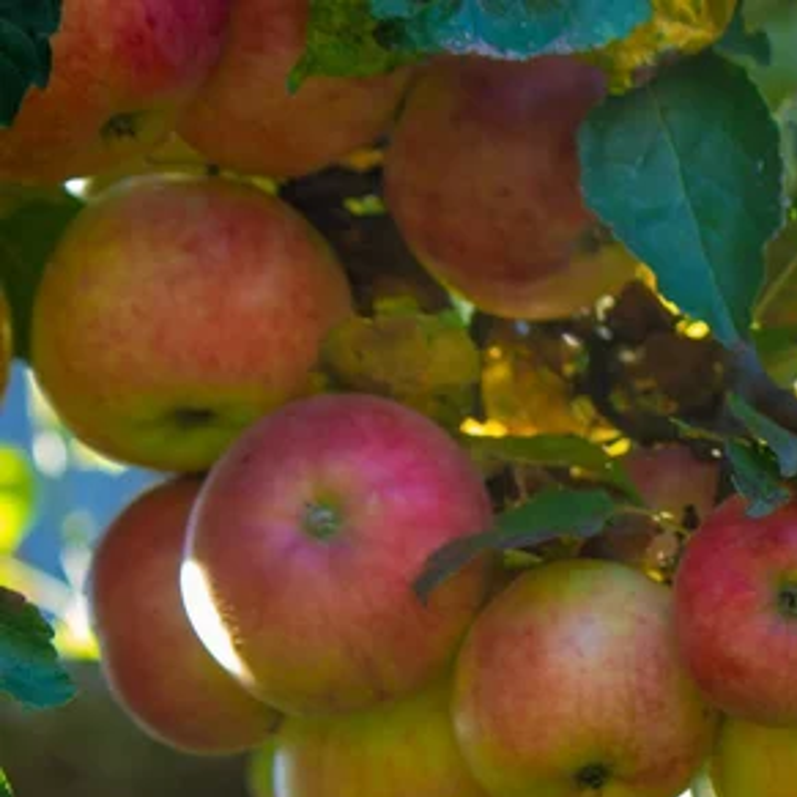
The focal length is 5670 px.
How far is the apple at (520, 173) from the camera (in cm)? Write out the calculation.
Edges: (508, 60), (508, 318)
True size ≈ 6.8 cm
Apparent size = 318 - 60 = 258 px
Depth = focal length · true size / apparent size = 5670 · 6.8 / 258 = 149.4 cm
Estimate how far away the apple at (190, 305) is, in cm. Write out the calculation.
Edges: (32, 313), (351, 313)
True size ≈ 8.3 cm
Apparent size = 351 - 32 = 319 px
Depth = focal length · true size / apparent size = 5670 · 8.3 / 319 = 147.5 cm
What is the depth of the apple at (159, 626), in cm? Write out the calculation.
Edges: (149, 489), (237, 754)
True size ≈ 7.4 cm
Apparent size = √((237 - 149)² + (754 - 489)²) = 279 px
Depth = focal length · true size / apparent size = 5670 · 7.4 / 279 = 150.4 cm
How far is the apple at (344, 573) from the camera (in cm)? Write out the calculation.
Edges: (336, 394), (336, 712)
True size ≈ 8.0 cm
Apparent size = 712 - 394 = 318 px
Depth = focal length · true size / apparent size = 5670 · 8.0 / 318 = 142.6 cm
